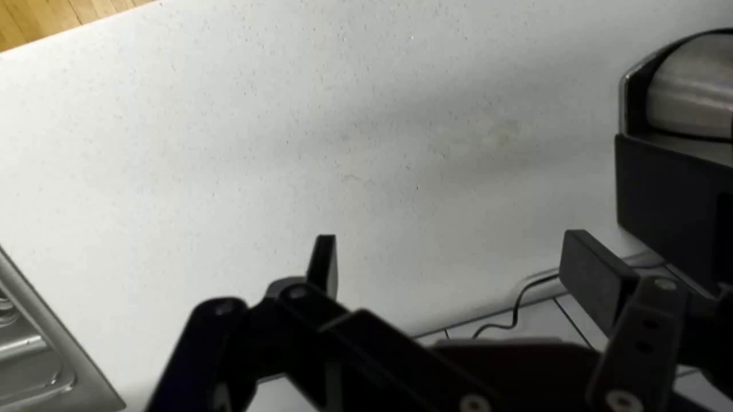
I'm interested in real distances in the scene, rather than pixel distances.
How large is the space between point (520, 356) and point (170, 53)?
1.848 ft

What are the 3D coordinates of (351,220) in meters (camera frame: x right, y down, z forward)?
(-0.028, 0.021, 0.646)

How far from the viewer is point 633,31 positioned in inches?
22.08

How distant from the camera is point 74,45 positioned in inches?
20.17

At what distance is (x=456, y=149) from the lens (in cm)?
61.2

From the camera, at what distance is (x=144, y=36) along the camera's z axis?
0.52 metres

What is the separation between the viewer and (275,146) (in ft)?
1.92

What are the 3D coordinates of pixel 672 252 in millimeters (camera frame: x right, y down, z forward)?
(395, 60, 547)

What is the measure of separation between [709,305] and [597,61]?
21.98 inches

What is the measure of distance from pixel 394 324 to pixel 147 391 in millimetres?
459

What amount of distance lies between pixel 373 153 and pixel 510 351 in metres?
0.52

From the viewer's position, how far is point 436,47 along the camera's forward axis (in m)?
0.55

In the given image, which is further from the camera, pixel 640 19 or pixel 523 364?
pixel 640 19

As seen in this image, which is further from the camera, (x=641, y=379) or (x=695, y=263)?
(x=695, y=263)

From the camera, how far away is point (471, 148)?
0.61 meters

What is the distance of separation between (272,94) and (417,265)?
0.35m

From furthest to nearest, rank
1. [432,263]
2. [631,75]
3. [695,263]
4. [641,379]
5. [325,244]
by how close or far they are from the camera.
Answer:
1. [432,263]
2. [631,75]
3. [695,263]
4. [325,244]
5. [641,379]

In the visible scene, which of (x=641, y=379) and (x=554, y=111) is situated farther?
(x=554, y=111)

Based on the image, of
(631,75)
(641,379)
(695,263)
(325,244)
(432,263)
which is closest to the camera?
(641,379)

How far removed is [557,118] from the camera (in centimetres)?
60.5

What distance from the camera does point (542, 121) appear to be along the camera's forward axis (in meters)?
0.60

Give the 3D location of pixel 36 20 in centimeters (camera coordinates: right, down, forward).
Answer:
(-97.7, -54.8, 123.7)

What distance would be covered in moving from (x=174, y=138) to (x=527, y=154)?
1.649 feet
